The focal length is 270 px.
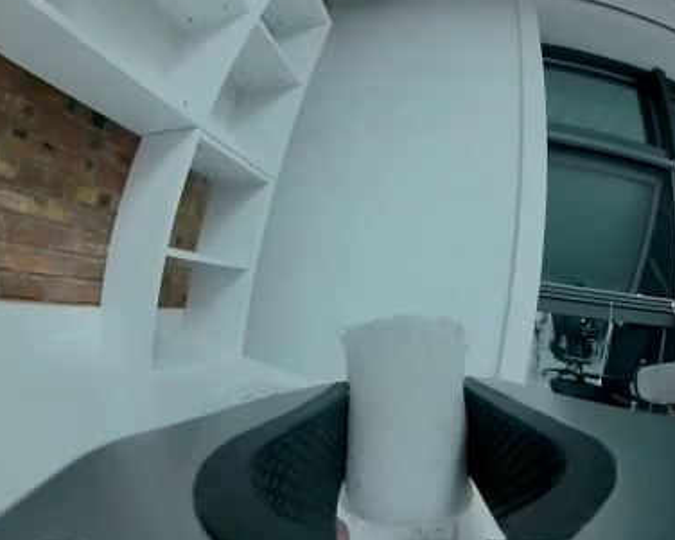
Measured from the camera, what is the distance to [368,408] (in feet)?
0.285

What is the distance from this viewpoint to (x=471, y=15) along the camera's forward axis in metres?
0.899

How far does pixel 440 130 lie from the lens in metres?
0.902

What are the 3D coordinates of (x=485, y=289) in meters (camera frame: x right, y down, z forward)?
(0.484, 0.071, 0.804)

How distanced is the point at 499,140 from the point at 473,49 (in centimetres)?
50.8

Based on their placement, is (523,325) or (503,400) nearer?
(503,400)

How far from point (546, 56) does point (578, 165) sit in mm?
773

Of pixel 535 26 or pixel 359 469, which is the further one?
pixel 535 26

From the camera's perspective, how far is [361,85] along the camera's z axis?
103.7 centimetres

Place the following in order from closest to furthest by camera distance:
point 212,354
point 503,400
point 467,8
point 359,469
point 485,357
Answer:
point 503,400
point 359,469
point 212,354
point 485,357
point 467,8

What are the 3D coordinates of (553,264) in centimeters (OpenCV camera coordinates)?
(101.4, -1.5, 102.6)

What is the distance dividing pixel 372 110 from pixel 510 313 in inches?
37.28

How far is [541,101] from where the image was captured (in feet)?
2.519

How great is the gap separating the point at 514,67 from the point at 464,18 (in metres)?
0.400

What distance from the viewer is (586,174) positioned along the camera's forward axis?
3.193 feet

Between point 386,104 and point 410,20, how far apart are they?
0.570 meters

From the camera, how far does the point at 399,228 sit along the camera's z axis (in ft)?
3.023

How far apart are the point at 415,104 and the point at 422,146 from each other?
20.1cm

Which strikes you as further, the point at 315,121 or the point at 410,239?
the point at 315,121

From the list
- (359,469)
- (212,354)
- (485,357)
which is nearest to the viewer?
(359,469)

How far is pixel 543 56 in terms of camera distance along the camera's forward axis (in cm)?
103.9

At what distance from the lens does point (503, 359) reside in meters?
0.748

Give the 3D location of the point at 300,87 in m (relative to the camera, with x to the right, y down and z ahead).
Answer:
(-0.134, -0.563, 0.751)
